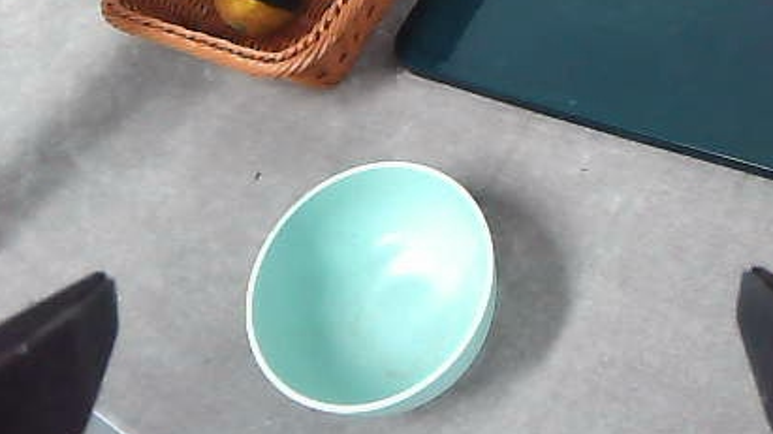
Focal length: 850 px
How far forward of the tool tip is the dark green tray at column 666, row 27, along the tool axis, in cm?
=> approx. 34.8 centimetres
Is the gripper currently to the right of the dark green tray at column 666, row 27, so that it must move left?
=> no
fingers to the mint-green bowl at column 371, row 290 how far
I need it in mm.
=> approx. 318 millimetres
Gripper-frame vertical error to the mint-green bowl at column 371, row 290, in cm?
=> down 17.8 centimetres
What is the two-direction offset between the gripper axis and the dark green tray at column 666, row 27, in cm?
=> right 13.3 centimetres; down 6.4 centimetres
